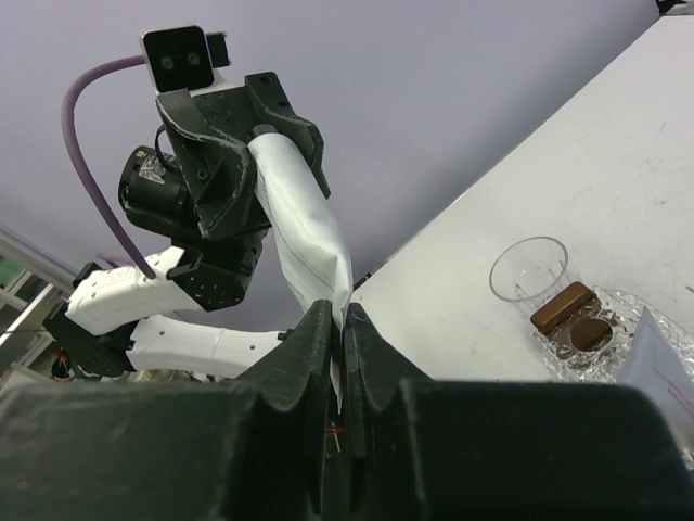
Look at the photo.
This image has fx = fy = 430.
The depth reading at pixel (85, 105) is 0.611 meters.
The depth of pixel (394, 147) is 0.746 meters.
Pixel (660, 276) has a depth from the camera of 0.433 meters.
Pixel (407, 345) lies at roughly 0.622 meters from the camera.
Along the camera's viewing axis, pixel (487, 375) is 0.501 meters out.
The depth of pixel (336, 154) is 0.733 meters.
